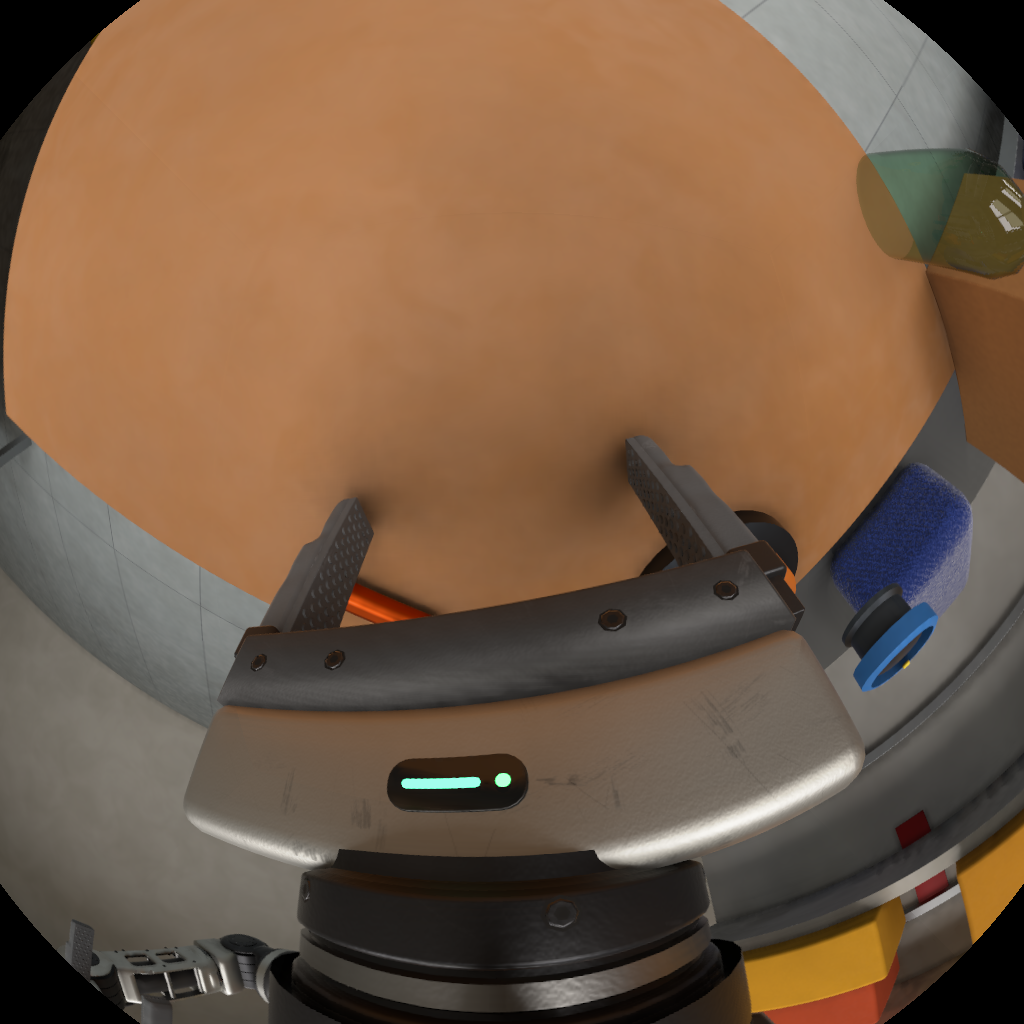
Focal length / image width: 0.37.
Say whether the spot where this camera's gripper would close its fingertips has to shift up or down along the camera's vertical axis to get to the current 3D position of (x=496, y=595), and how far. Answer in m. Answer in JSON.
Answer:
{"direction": "down", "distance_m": 0.053}

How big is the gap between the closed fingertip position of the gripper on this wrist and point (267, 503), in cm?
10.9

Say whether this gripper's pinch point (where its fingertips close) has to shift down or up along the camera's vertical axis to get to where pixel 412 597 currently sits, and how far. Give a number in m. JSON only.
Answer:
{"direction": "down", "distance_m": 0.055}

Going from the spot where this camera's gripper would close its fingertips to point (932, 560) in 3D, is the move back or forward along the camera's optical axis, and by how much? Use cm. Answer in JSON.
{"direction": "forward", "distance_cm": 26.9}

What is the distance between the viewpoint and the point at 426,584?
0.615ft

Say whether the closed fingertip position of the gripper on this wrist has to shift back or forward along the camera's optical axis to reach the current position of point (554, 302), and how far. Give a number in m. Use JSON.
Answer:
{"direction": "back", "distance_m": 0.033}

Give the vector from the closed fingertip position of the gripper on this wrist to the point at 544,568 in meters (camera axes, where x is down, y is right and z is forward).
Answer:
(0.037, 0.024, 0.033)

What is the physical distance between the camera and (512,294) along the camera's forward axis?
0.118 metres

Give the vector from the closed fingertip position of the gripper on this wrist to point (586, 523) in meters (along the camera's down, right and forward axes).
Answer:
(0.015, 0.042, 0.019)

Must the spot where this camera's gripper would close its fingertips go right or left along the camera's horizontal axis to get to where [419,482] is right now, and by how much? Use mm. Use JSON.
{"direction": "left", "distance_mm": 30}

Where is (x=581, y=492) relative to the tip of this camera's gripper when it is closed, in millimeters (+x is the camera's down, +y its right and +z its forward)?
(1, 38, 10)

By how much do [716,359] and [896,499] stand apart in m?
0.858

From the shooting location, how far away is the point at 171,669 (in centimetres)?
169.7

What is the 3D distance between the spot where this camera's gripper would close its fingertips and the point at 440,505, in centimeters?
2.6

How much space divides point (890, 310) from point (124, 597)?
9.071 ft

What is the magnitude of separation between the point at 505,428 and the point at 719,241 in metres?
0.115

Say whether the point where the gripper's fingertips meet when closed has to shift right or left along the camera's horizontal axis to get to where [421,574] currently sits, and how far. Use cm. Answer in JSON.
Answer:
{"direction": "left", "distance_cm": 3.6}

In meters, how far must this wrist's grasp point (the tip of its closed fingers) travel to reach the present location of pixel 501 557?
0.042

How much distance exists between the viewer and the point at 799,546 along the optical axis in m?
0.191

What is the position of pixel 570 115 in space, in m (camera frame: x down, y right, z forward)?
(-0.137, 0.020, 0.079)
